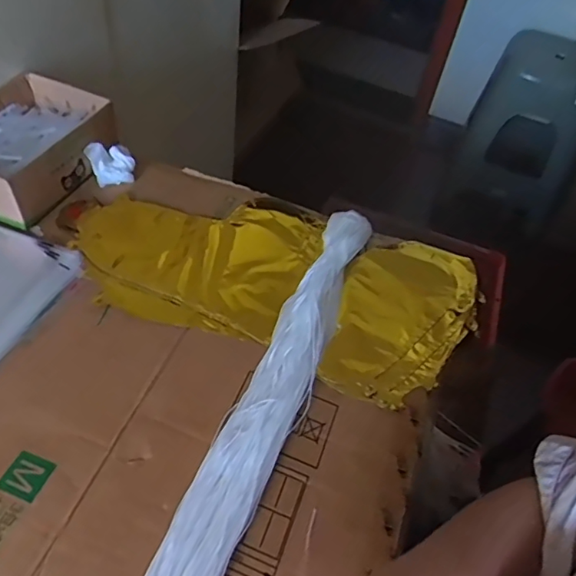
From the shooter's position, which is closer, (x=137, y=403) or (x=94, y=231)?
(x=137, y=403)

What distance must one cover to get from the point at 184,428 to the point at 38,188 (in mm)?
324

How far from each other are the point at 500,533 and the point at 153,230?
453 mm

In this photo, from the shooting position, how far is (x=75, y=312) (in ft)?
1.787

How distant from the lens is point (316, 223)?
678 millimetres

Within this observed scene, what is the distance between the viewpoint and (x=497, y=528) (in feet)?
1.306

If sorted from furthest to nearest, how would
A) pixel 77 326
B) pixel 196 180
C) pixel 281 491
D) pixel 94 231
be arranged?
pixel 196 180, pixel 94 231, pixel 77 326, pixel 281 491

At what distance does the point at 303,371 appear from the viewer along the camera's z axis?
51.1 centimetres

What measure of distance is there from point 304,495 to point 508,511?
0.160 m

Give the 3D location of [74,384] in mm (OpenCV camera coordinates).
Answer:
(-193, 87, 495)

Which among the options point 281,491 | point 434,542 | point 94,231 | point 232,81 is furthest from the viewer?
point 232,81

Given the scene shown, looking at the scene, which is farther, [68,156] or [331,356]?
[68,156]

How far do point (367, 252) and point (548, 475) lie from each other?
1.080ft

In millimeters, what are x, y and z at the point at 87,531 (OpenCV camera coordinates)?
(-153, 186, 417)

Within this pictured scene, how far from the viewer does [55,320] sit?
538mm

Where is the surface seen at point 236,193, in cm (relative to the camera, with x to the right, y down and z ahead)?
(-6.5, -12.0, 69.5)

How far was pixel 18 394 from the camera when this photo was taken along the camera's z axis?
483 mm

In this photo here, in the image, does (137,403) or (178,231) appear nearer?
(137,403)

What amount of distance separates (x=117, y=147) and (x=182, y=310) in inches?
9.99

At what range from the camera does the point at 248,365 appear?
20.98 inches

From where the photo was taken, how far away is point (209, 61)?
139.3cm

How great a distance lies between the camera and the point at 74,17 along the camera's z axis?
0.824 m

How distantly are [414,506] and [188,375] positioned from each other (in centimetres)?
51.7
